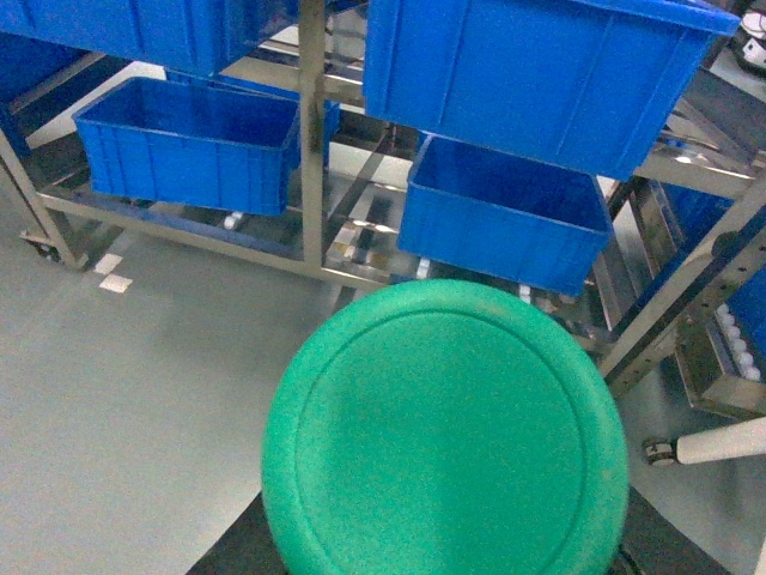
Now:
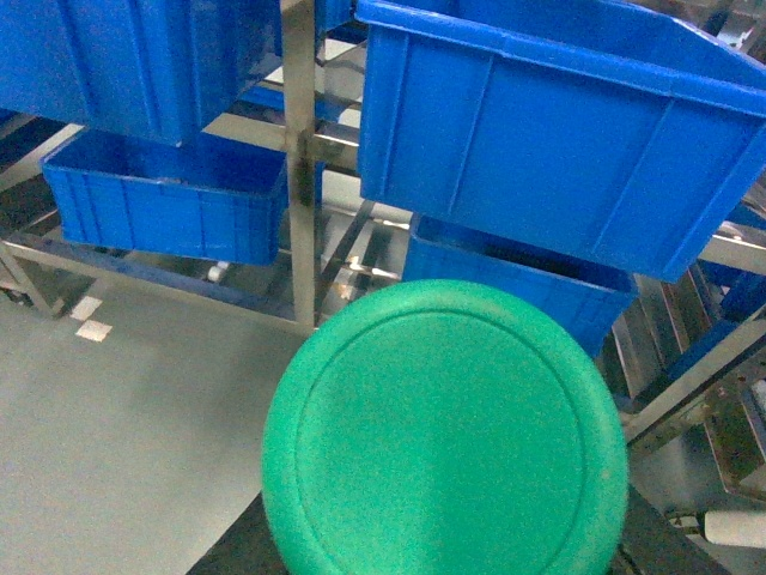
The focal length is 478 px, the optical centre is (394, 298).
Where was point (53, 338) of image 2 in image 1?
[78, 290]
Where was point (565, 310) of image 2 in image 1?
[549, 251]
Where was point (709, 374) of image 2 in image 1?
[674, 298]
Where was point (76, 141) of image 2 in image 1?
[107, 99]
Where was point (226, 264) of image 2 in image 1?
[240, 214]
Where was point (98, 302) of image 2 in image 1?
[119, 259]
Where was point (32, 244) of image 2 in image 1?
[64, 196]
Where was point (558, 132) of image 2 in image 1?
[524, 46]
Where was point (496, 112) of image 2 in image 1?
[474, 30]
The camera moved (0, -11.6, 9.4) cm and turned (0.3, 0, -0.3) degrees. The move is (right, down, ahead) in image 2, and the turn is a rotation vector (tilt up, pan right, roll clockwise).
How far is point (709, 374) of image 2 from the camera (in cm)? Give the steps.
In image 1: (674, 298)
Lens distortion: small
With the camera's turn undone = (674, 298) rotated by (-0.3, 0, 0.3) degrees = (674, 302)
Disparity in y = 302 − 374 = -72 px
Pixels from centre = 302 − 298 = 4 px
Depth = (focal length × move down − pixels from centre × move ahead) / disparity = (478 × (-11.6) − 4 × 9.4) / (-72) = (-5544.8 − 37.6) / (-72) = -5582.4 / (-72) = 77.5 cm
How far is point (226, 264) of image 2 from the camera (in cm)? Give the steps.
In image 1: (240, 214)
Lens distortion: small
With the camera's turn undone = (240, 214) rotated by (-0.3, 0, 0.3) degrees = (241, 216)
Disparity in y = 216 − 264 = -48 px
Pixels from centre = 216 − 298 = -82 px
Depth = (focal length × move down − pixels from centre × move ahead) / disparity = (478 × (-11.6) − (-82) × 9.4) / (-48) = (-5544.8 − (-770.8)) / (-48) = -4774 / (-48) = 99.5 cm
